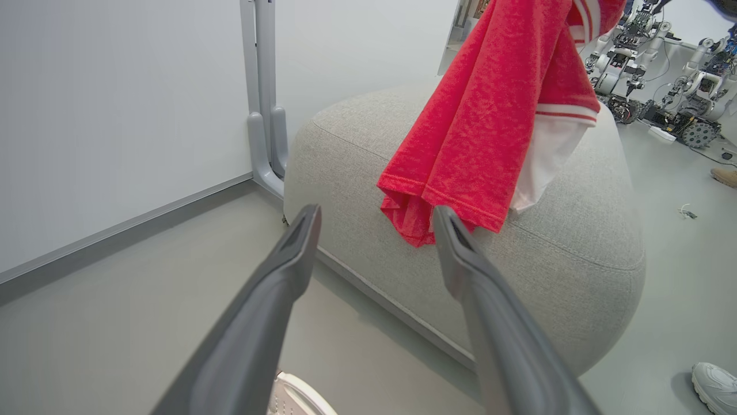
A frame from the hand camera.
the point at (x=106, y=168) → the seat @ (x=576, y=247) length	71.1cm.
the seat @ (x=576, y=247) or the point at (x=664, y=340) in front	The seat @ (x=576, y=247).
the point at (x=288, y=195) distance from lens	51.3cm.
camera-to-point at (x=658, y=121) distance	274.4cm.
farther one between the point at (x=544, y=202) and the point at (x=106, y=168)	The point at (x=106, y=168).
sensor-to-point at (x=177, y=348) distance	44.1cm.
